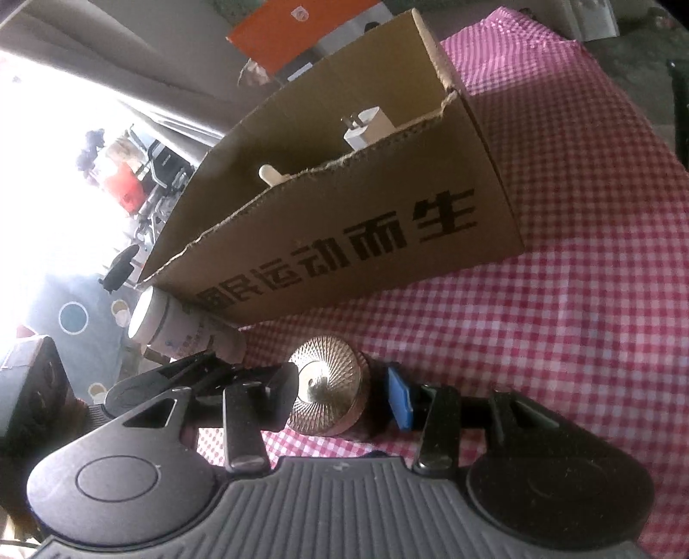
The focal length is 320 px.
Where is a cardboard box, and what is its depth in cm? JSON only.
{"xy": [403, 210], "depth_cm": 13.9}
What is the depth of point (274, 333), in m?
0.261
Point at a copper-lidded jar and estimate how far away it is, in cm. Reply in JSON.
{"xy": [340, 400], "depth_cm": 12.0}
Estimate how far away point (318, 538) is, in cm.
3.8
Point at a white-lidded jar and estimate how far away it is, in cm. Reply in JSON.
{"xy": [175, 329], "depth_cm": 22.9}
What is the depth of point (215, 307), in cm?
25.8
